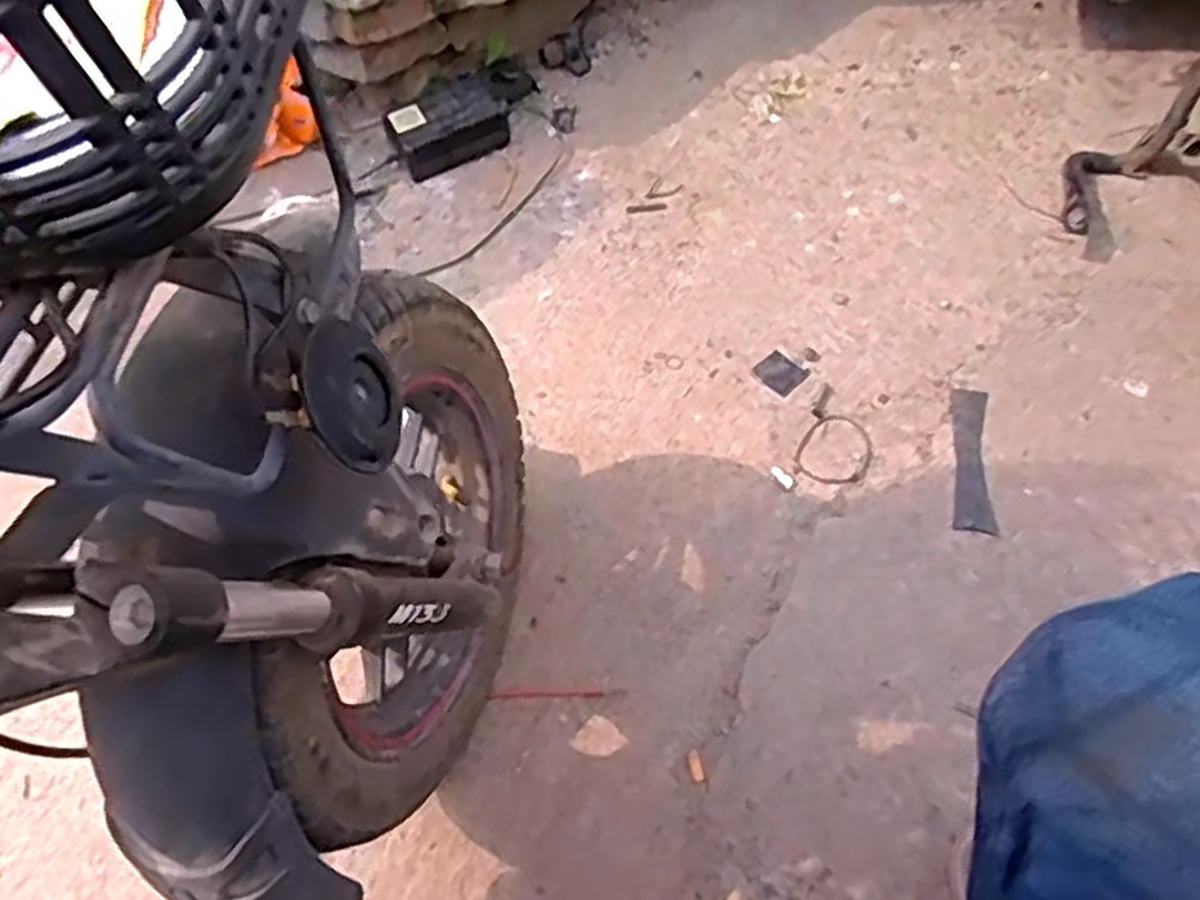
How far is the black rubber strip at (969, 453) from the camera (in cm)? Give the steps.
Opposite edges: (971, 389), (975, 531)
True size: about 14.2 cm
Size in the image = sqrt((975 - 971)^2 + (531 - 389)^2) = 142 px
Focal length: about 870 px
Distance from the camera = focal length * true size / size in the image = 870 * 14.2 / 142 = 87.0 cm
